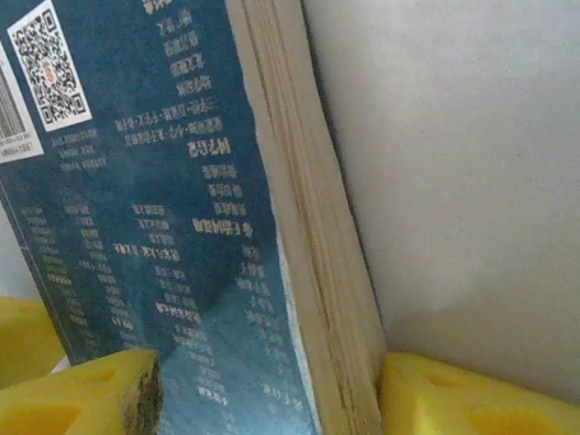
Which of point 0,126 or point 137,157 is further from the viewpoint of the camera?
point 0,126

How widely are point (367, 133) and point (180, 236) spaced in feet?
0.130

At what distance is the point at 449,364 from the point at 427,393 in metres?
0.013

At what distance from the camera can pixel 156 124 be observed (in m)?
0.085

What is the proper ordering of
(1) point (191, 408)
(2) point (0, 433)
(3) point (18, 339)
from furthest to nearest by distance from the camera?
1. (3) point (18, 339)
2. (1) point (191, 408)
3. (2) point (0, 433)

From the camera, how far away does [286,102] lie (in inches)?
2.86

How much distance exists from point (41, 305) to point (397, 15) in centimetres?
15.7

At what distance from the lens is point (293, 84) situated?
74mm

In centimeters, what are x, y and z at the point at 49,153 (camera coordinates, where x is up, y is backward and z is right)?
(1.5, -11.5, -5.7)

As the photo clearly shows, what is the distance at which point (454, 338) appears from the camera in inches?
3.34

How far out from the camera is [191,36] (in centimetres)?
7.2

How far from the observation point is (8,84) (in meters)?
0.115

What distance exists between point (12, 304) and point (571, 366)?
16.8 cm

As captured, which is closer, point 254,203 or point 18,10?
point 254,203

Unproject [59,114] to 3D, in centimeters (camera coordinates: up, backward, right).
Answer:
(2.3, -10.5, -5.0)

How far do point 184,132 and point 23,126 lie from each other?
0.061 m

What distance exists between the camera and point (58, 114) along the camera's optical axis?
4.15 inches

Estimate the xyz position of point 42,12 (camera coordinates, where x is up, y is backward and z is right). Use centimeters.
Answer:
(4.1, -9.4, -4.9)

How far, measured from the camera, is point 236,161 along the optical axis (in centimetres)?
7.6

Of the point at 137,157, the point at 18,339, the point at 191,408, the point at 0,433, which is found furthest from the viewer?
the point at 18,339

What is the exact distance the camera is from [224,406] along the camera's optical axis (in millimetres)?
105

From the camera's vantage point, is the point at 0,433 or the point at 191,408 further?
the point at 191,408
